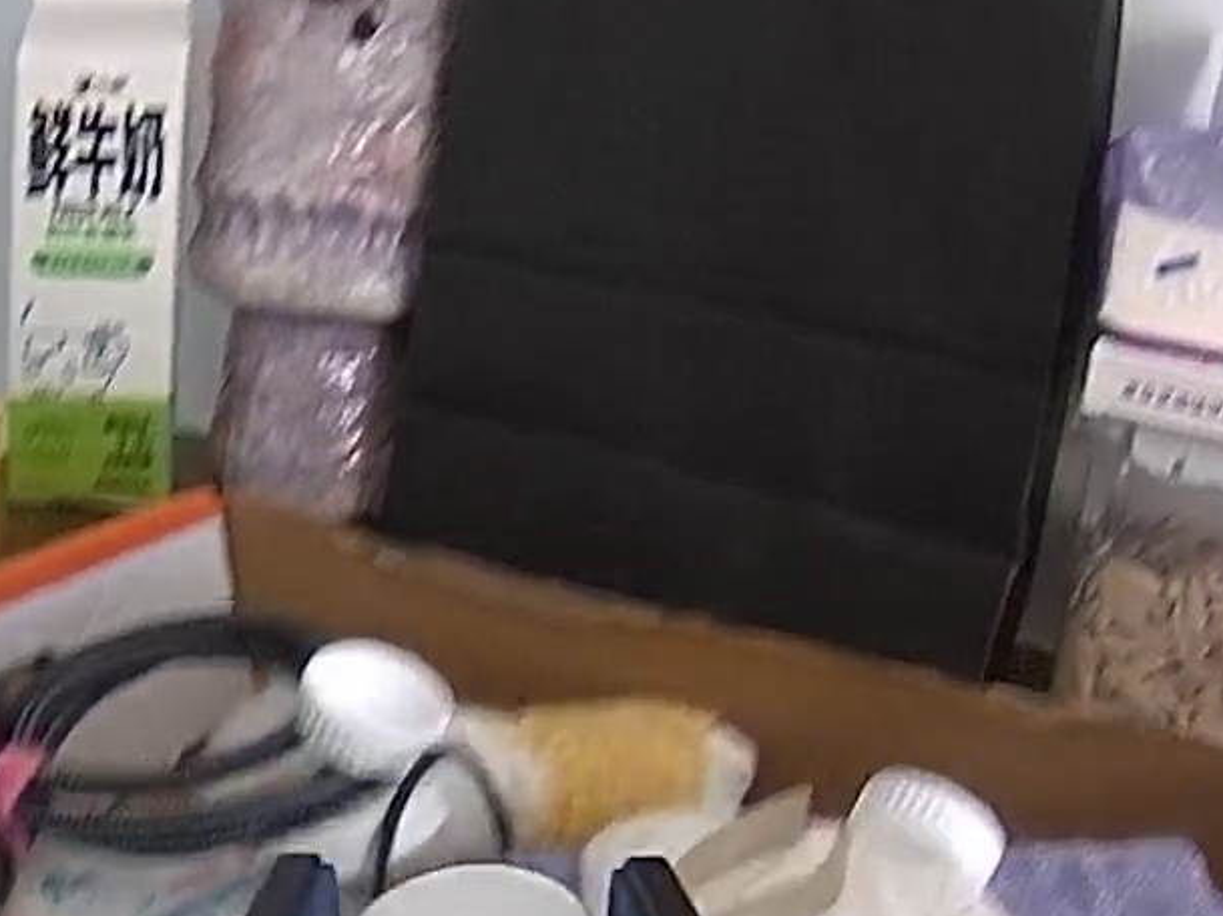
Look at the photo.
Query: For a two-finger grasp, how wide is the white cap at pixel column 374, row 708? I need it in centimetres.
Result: Around 2.9 cm across.
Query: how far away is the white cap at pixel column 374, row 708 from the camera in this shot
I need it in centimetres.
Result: 29.1 cm or so.
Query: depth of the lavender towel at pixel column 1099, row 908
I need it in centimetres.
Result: Its depth is about 26.4 cm.
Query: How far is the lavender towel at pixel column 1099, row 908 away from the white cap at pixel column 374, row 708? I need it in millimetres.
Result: approx 147 mm
